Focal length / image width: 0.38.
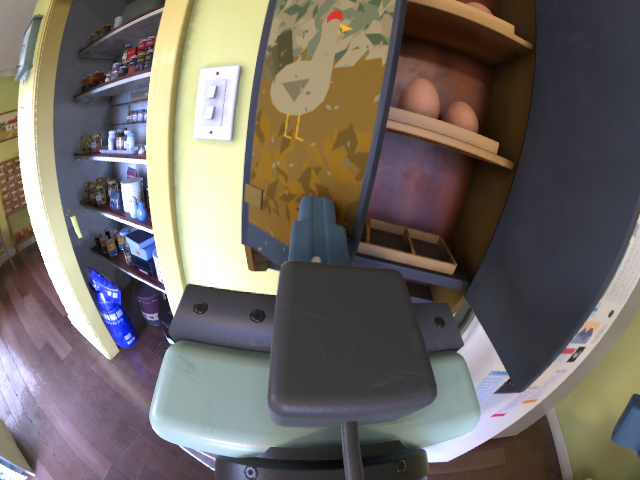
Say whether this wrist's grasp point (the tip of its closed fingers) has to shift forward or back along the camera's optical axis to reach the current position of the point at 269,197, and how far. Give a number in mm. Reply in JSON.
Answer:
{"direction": "forward", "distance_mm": 39}

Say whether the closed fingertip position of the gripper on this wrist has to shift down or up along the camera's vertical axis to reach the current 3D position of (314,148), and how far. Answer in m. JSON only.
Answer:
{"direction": "up", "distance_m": 0.044}

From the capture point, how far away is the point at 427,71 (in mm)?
223

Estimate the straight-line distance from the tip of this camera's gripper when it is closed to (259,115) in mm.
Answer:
102

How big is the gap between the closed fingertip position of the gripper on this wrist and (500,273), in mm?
163

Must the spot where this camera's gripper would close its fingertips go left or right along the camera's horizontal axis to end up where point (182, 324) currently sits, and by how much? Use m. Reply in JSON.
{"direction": "left", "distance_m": 0.036}

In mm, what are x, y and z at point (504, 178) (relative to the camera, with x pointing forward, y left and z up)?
(185, -183, 61)

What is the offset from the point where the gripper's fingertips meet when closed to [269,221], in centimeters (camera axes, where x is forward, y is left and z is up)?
(4.7, 4.0, -0.1)

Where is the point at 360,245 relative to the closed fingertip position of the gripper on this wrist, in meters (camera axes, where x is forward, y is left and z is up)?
(0.081, -0.044, -0.022)

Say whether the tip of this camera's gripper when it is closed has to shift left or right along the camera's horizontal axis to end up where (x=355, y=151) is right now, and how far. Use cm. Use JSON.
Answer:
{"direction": "right", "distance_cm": 2.4}

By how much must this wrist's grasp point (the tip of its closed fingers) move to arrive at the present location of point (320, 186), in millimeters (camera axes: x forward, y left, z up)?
(1, -4, 19)

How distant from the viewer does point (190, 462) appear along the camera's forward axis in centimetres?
73.9

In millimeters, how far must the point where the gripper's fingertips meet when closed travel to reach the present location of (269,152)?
70

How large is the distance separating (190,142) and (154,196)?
0.136m

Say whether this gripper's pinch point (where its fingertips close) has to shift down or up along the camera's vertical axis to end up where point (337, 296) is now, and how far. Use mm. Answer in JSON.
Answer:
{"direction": "down", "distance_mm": 28}

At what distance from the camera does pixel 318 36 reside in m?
0.123

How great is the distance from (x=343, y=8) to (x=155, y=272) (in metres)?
1.575

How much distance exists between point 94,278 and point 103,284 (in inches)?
3.06

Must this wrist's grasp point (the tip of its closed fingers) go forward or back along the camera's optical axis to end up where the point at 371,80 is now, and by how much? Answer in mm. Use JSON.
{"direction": "back", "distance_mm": 44}

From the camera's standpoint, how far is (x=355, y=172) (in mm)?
138
